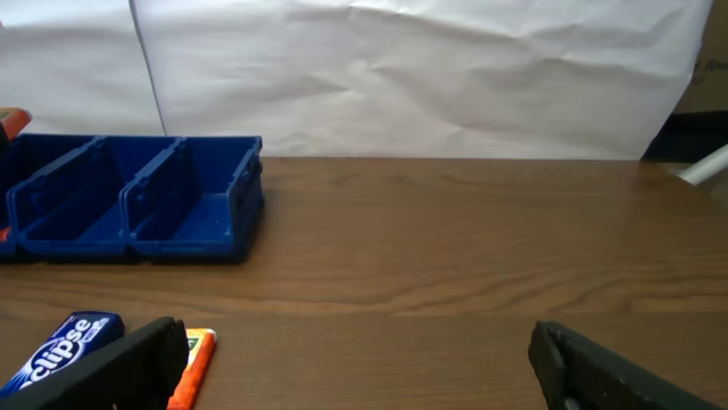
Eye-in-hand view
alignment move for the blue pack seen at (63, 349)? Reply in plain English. The planar move that aligns the end effector with the blue pack seen at (63, 349) is 20.6 cm to the left and 13.0 cm down.
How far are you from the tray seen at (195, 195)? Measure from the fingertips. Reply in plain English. The gap from the gripper tips to the tray seen at (195, 195) is around 42.8 cm.
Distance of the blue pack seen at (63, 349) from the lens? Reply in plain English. The depth of the blue pack seen at (63, 349) is 25.2 cm.
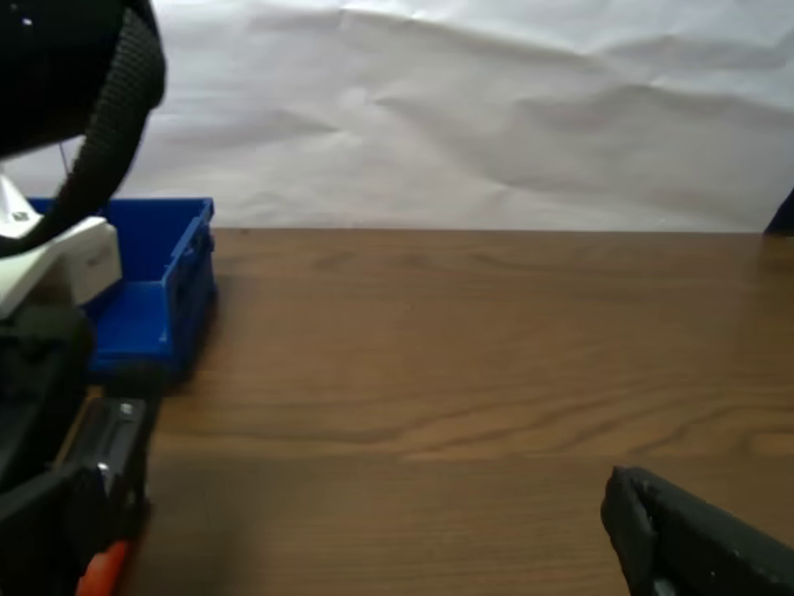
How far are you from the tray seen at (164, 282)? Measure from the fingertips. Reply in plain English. The gap from the gripper tips to the tray seen at (164, 282) is around 27.5 cm.
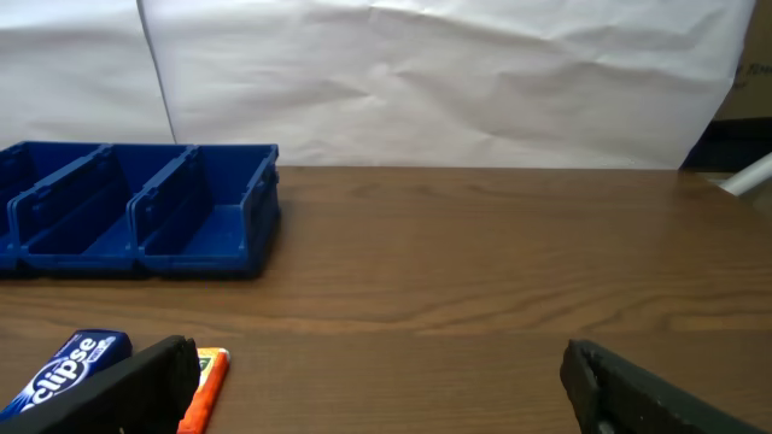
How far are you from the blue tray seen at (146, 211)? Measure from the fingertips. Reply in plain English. The gap from the gripper tips to the blue tray seen at (146, 211) is around 32.9 cm.
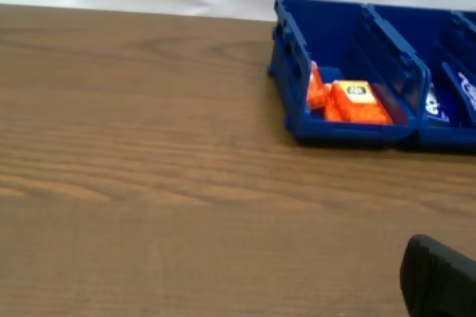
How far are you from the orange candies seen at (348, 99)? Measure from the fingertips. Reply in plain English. The gap from the gripper tips to the orange candies seen at (348, 99) is around 33.2 cm.
